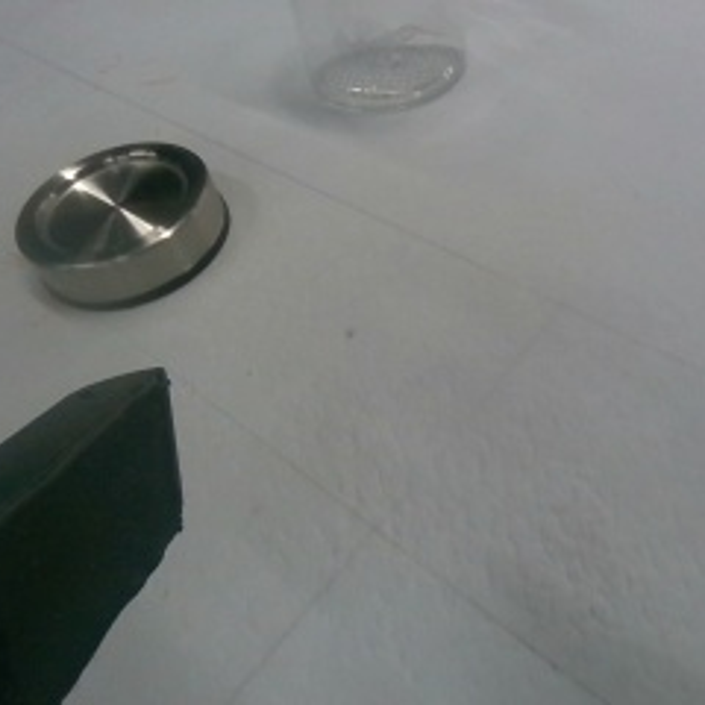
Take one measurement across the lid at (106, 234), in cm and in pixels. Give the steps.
True size: about 6.6 cm
Opposite edges: (38, 272), (209, 179)
Apparent size = sqrt((209 - 38)^2 + (272 - 179)^2) = 195 px
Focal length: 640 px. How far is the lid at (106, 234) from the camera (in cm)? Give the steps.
Distance from the camera = focal length * true size / apparent size = 640 * 6.6 / 195 = 21.7 cm
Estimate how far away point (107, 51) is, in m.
0.347
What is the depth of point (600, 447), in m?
0.175
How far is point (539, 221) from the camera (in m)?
0.231
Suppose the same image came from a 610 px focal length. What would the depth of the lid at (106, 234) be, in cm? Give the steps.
Distance from the camera = focal length * true size / apparent size = 610 * 6.6 / 195 = 20.6 cm
